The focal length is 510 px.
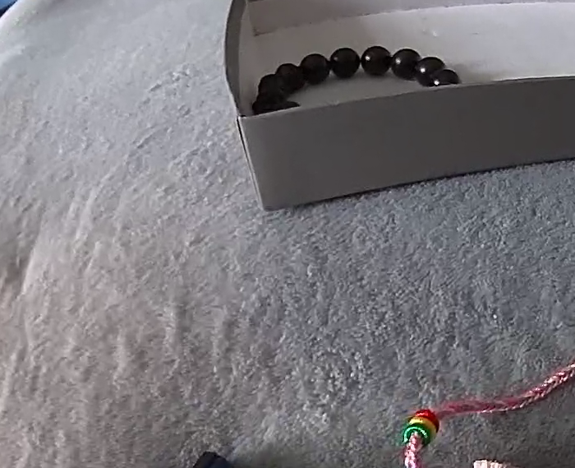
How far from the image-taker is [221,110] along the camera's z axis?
0.775ft

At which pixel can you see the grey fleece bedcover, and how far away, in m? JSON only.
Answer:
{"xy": [62, 314], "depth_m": 0.157}

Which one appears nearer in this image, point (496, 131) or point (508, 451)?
point (508, 451)

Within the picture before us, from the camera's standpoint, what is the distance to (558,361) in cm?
10.8

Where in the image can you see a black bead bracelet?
(349, 71)

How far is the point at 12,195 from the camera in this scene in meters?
0.224

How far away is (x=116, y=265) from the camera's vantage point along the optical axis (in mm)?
169

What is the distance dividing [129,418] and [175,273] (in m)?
0.051

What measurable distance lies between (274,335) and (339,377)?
0.022m

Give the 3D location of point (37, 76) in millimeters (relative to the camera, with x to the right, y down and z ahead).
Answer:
(-199, -125, 345)

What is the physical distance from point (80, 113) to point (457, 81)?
0.205 meters

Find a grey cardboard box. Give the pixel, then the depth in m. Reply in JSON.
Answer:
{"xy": [513, 132], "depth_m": 0.154}

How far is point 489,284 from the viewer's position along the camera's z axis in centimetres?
13.0

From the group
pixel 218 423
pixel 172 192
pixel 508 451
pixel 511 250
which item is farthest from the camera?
pixel 172 192

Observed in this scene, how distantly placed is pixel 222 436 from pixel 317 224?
7.5 cm

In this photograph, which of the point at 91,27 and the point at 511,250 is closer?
the point at 511,250

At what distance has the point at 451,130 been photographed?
0.152 meters

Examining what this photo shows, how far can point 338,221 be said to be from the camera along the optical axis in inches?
6.34

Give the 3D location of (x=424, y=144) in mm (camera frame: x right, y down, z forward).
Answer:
(42, -29, 155)

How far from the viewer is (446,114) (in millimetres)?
148
